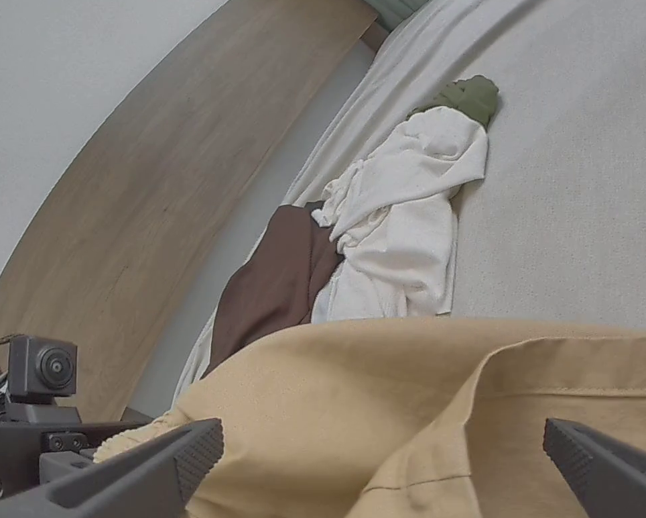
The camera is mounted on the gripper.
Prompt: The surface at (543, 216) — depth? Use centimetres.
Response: ~19.5 cm

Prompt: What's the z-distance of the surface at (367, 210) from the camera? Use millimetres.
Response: ~316 mm

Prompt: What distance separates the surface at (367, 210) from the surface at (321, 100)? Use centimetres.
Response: ~83.8 cm

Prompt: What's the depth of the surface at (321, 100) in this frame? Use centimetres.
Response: ~102.4 cm

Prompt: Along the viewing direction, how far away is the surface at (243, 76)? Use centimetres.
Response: ~89.5 cm

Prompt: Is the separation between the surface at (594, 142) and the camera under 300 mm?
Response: yes

